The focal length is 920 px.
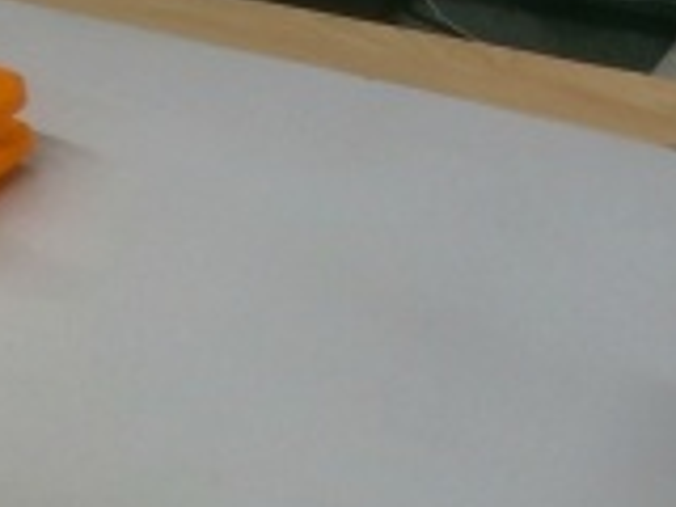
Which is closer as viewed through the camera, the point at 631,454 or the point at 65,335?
the point at 631,454

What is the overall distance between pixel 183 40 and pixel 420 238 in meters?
0.21

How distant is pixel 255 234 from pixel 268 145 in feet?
0.21

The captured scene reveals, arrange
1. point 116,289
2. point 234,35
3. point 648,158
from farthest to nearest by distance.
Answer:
point 234,35 → point 648,158 → point 116,289

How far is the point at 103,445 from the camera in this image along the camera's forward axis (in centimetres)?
28.5

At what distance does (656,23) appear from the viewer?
188.0 cm

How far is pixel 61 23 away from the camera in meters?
0.53

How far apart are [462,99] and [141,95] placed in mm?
158

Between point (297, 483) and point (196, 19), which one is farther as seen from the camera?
point (196, 19)

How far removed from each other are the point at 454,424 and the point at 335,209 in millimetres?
121

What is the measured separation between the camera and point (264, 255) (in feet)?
1.18

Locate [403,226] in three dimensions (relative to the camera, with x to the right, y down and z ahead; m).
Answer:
(0.024, -0.011, 0.376)

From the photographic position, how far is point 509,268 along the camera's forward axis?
354mm

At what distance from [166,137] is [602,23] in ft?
5.30

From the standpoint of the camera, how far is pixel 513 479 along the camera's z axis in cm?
27.9

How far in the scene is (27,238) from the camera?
37.1cm

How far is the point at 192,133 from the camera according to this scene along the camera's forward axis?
432mm

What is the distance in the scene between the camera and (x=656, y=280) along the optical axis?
34.8 centimetres

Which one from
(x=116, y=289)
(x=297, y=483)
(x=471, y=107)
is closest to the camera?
(x=297, y=483)

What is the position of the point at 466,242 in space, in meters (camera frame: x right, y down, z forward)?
(0.048, -0.004, 0.366)

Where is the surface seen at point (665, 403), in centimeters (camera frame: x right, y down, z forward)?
(10.0, 4.7, 30.3)

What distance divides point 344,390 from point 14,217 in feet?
0.56
